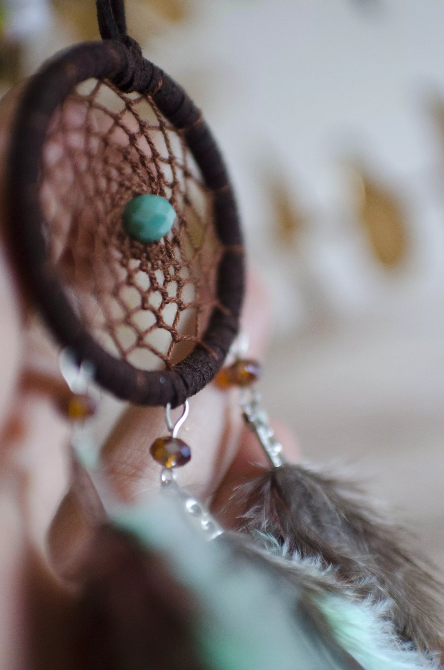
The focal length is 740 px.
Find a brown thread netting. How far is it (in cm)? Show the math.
Location: (98, 242)
Endpoints: (88, 82), (166, 367)
Size in pixels = √((166 - 88)² + (367 - 82)²) = 295 px
Physical size ≈ 4.6 cm
Depth = focal length · physical size / size in pixels = 740 · 4.6 / 295 = 11.5 cm
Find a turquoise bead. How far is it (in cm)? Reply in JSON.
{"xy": [148, 218], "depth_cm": 10.9}
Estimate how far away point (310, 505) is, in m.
0.122
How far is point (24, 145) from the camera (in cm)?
9.3
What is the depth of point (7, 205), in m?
0.092
